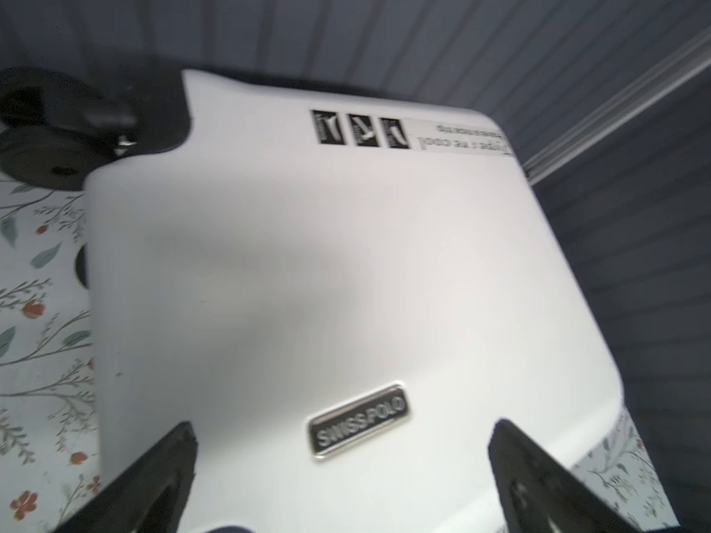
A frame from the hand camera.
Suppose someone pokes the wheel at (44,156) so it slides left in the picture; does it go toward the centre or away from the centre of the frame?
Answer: away from the centre
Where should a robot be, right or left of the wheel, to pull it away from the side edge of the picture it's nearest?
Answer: right
